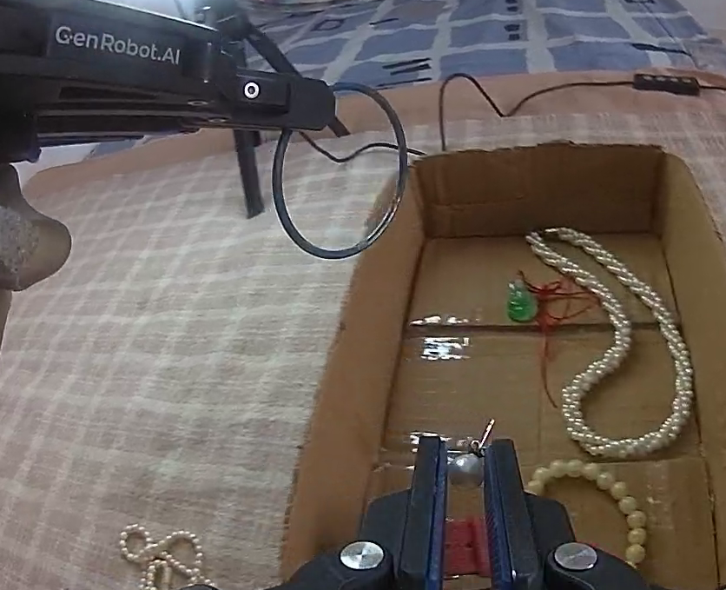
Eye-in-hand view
- estimated 3D distance, the point at (361,263) to the point at (681,278): 0.172 m.
- estimated 3D distance, the point at (623,82) to the point at (44,544): 0.627 m.
- estimated 3D distance, the point at (268,24) to the point at (441,409): 1.109 m.
- depth at the point at (681,278): 0.252 m.
- deeper object, the point at (44,544) vs the point at (62,328): The point at (62,328).
- the point at (441,409) depth: 0.260 m.
- depth of the point at (623,82): 0.465 m.
- the point at (268,24) or the point at (361,263) in front: The point at (361,263).
